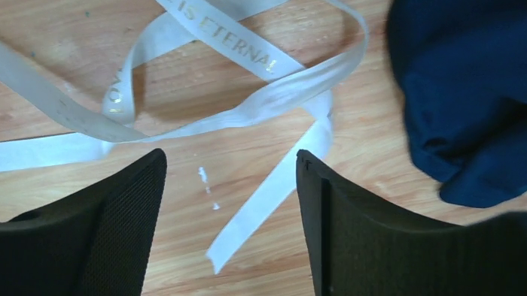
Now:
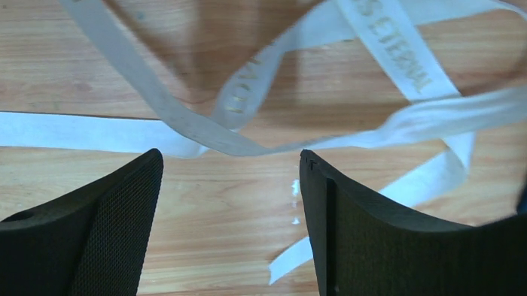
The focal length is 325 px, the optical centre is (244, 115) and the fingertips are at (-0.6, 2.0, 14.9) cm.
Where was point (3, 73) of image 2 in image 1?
out of view
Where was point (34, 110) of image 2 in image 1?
out of view
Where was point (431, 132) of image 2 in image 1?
[290, 103]
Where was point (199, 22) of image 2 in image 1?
[77, 51]
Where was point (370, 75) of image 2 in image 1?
[224, 65]
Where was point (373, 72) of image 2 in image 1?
[225, 62]
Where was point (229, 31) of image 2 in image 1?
[102, 52]
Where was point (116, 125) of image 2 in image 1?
[40, 144]
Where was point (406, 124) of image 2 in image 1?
[269, 101]
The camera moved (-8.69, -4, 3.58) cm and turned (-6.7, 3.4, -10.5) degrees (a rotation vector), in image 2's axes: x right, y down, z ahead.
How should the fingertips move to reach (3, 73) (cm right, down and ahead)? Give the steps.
Same point in image 1: out of view, so can't triangulate
Depth by eye ≈ 16.8 cm
Right of the camera = (x − centre x) × depth ÷ focal length = (3 − 244) × 16.8 ÷ 325 = -12.5 cm
Down from the camera = (y − centre y) × depth ÷ focal length = (73 − 115) × 16.8 ÷ 325 = -2.2 cm
From the fingertips = (right, down, depth) − fingertips = (-12.5, -2.2, 16.8) − (-0.6, 2.0, 14.9) = (-11.9, -4.2, 1.9) cm
Between the fingers? no
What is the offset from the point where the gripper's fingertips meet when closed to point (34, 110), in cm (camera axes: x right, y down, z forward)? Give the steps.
Same point in image 1: out of view, so can't triangulate
Depth by eye ≈ 17.9 cm
Right of the camera = (x − centre x) × depth ÷ focal length = (34 − 244) × 17.9 ÷ 325 = -11.6 cm
Down from the camera = (y − centre y) × depth ÷ focal length = (110 − 115) × 17.9 ÷ 325 = -0.3 cm
From the fingertips = (right, down, depth) − fingertips = (-11.6, -0.3, 17.9) − (-0.6, 2.0, 14.9) = (-11.0, -2.3, 3.0) cm
Between the fingers? no
